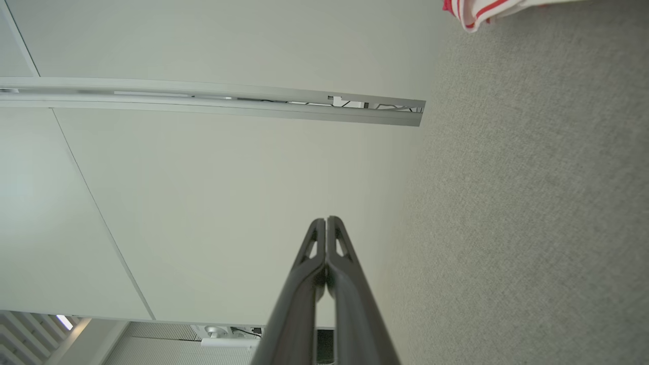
Depth to the surface at [91, 82], please.
Answer:
Approx. 63.1 cm.
Depth to the surface at [133, 243], please.
Answer:
Approx. 92.0 cm.
Depth to the surface at [256, 222], please.
Answer:
Approx. 85.6 cm.
Depth to the surface at [185, 299], please.
Answer:
Approx. 107.5 cm.
Depth to the surface at [404, 316], please.
Answer:
Approx. 36.9 cm.
Depth to the surface at [571, 289], please.
Answer:
Approx. 13.3 cm.
Is the surface at [463, 213] less than 10 cm from the camera?
Answer:
No.
How far apart are the surface at [256, 222] and the surface at [463, 213] in real space, point to point?
Answer:
Approx. 72.2 cm.
